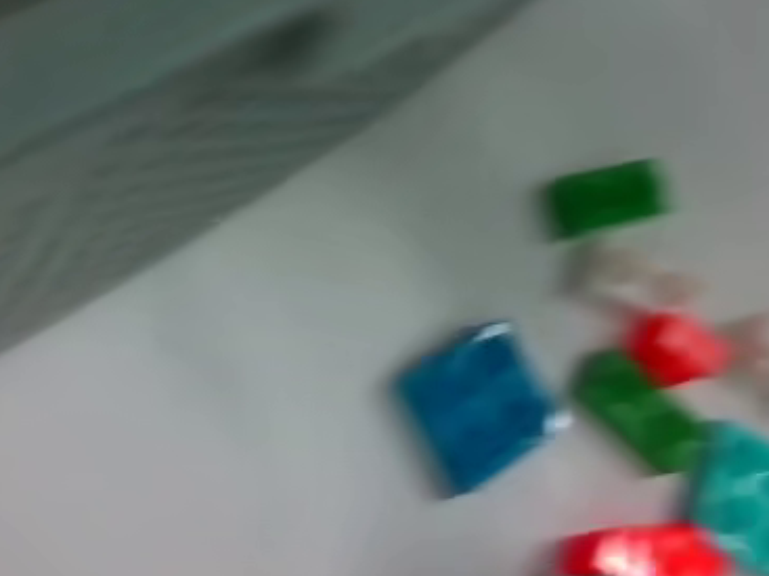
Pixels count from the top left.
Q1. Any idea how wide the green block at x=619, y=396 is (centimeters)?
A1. 1.6 cm

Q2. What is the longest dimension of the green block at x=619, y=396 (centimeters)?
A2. 3.9 cm

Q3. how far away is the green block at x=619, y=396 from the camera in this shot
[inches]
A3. 12.4 in

